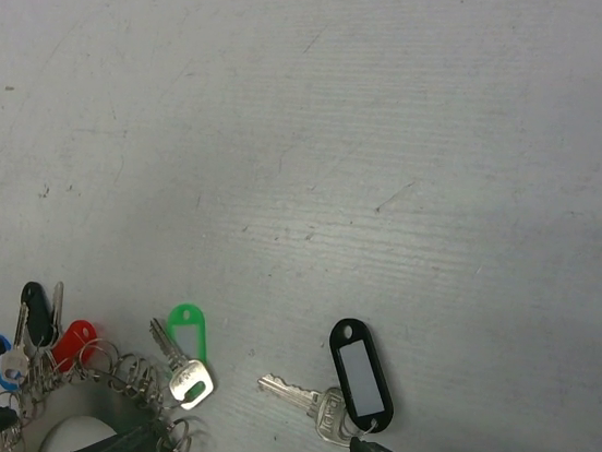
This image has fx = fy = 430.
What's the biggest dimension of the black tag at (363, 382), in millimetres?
47 mm

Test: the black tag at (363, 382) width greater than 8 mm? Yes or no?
yes

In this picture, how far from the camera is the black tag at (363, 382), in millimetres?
180 mm

